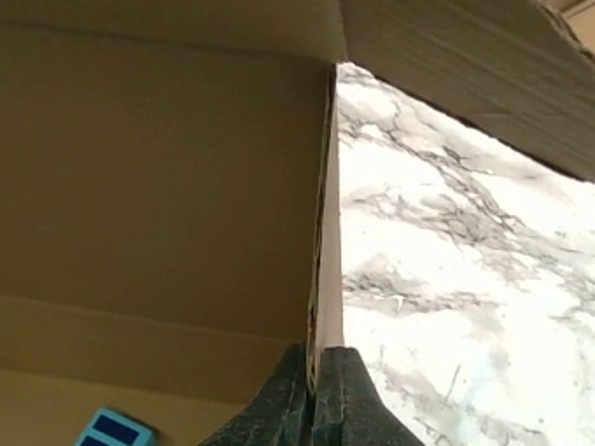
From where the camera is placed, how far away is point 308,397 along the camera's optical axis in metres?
0.11

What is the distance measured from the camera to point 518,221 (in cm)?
39.2

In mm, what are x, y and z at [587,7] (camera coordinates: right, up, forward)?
(191, 142, 449)

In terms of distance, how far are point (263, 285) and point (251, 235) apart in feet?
0.09

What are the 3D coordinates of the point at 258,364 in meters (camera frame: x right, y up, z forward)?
(-0.016, -0.060, 0.290)

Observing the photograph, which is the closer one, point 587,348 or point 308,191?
point 308,191

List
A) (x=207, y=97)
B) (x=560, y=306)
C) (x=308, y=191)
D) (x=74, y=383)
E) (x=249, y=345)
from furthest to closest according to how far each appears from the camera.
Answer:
(x=560, y=306) > (x=74, y=383) > (x=249, y=345) > (x=308, y=191) > (x=207, y=97)

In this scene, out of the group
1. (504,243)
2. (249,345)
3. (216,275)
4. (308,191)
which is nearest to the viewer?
(308,191)

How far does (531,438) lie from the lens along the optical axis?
318mm

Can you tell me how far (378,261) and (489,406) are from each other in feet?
0.33

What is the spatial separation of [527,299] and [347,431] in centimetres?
29.3

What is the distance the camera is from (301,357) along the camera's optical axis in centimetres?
13.4

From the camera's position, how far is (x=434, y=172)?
1.360 feet

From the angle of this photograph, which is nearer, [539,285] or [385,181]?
[539,285]

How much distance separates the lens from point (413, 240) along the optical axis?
0.39m

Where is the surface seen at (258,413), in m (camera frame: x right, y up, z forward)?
(-0.006, -0.028, 0.102)

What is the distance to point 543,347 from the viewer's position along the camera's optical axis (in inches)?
13.60

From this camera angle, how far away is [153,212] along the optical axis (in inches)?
8.73

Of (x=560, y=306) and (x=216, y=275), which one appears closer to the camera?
(x=216, y=275)

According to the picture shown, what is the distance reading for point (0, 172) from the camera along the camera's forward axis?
0.22m

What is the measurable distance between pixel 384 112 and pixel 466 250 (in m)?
0.11

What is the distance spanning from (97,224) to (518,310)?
0.745ft

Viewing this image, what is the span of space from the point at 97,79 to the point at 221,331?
0.12 meters
